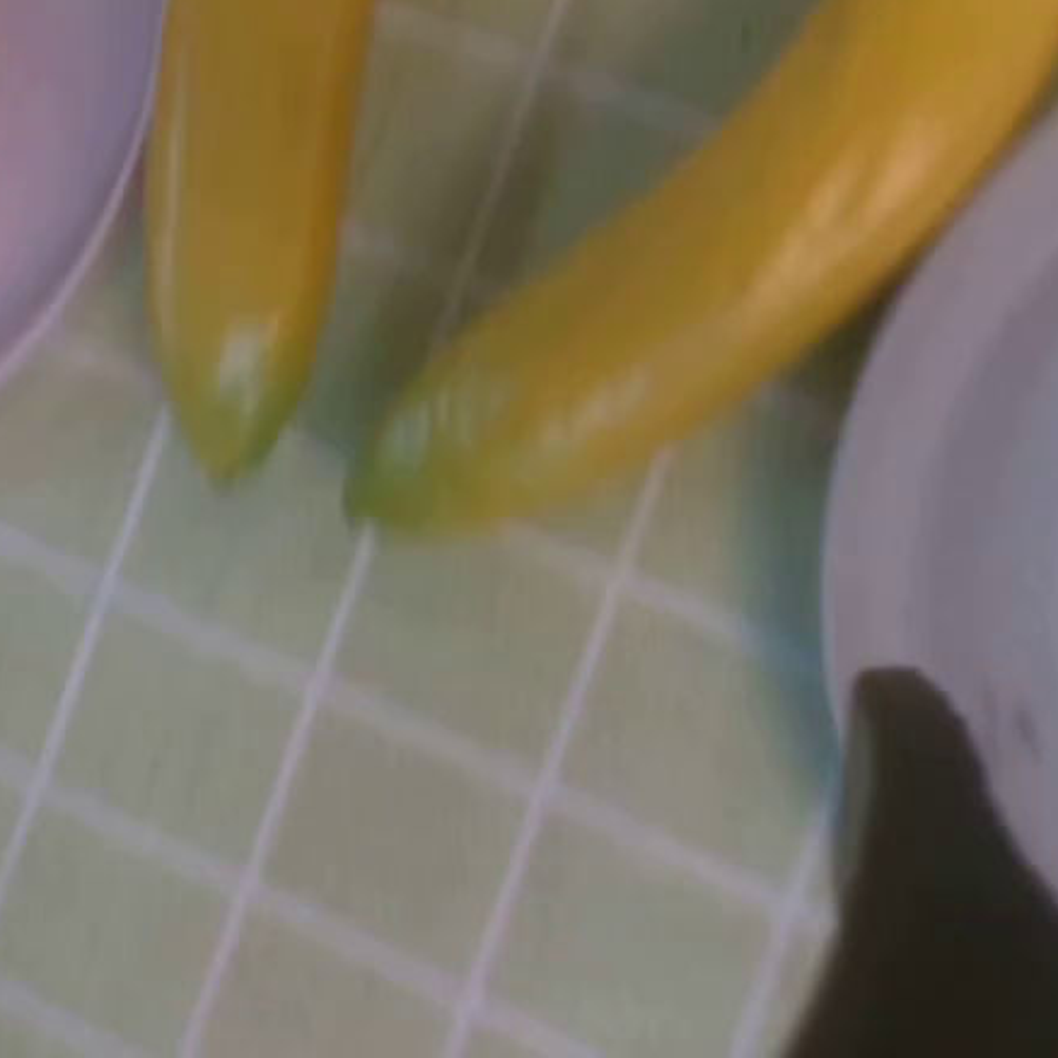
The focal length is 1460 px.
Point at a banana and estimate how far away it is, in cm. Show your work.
Position in the image: (776, 230)
Edge pixels: (684, 164), (842, 317)
Apparent span = sqrt((842 - 684)^2 + (317 - 164)^2) = 220 px
Real span: about 3.7 cm
Distance = focal length * real span / apparent span = 1460 * 3.7 / 220 = 24.6 cm
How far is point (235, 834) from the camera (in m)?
0.290
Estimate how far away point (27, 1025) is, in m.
0.300
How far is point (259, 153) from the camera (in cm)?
26.5
